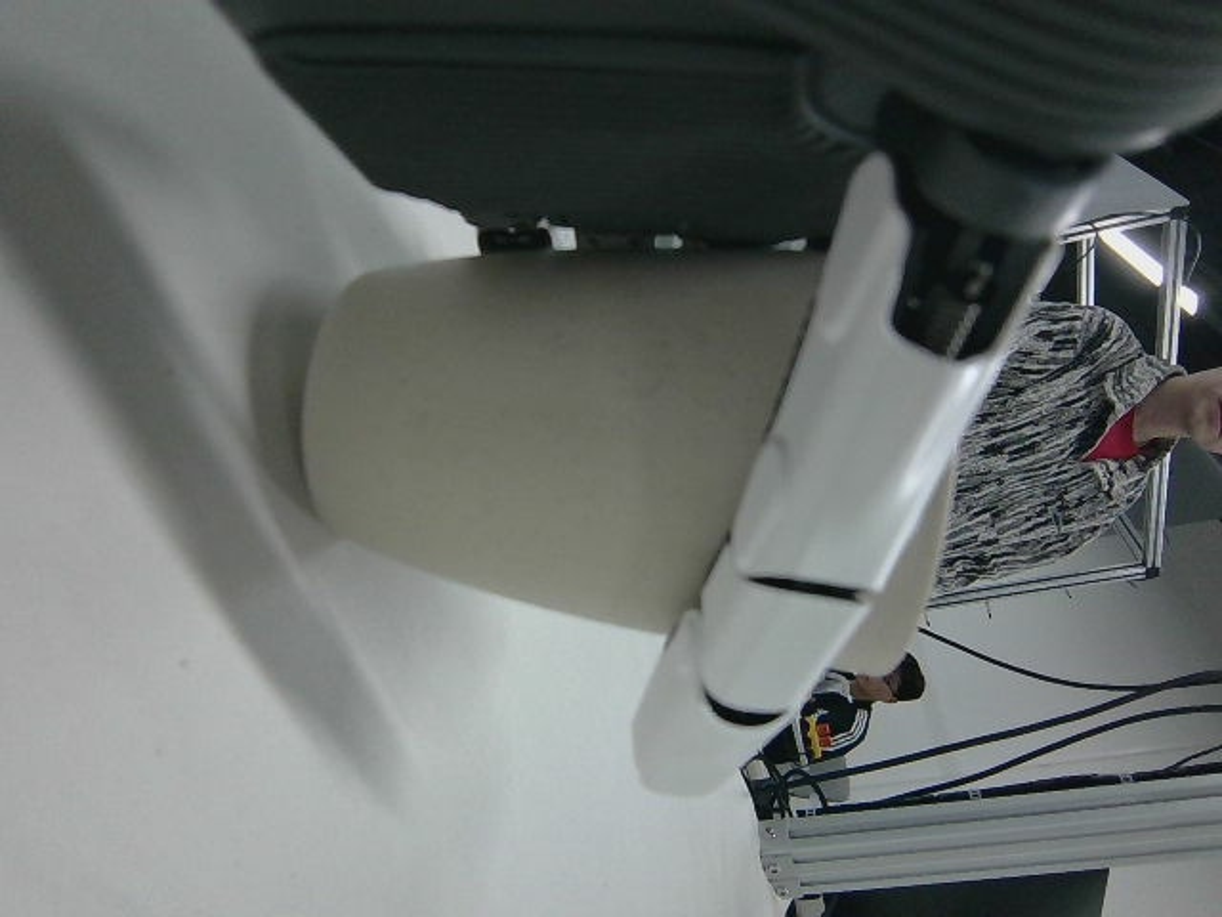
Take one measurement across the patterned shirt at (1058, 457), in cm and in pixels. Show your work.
True size ≈ 47.1 cm
Edge pixels: (996, 575), (1127, 329)
Size in pixels = √((1127 - 996)² + (575 - 329)²) = 279 px
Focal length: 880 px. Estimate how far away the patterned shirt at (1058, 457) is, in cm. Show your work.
Distance = focal length × true size / size in pixels = 880 × 47.1 / 279 = 148.6 cm
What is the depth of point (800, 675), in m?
0.100
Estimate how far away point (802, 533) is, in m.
0.088
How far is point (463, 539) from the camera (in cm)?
12.9
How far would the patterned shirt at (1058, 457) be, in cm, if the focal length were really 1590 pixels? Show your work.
Distance = focal length × true size / size in pixels = 1590 × 47.1 / 279 = 268.4 cm
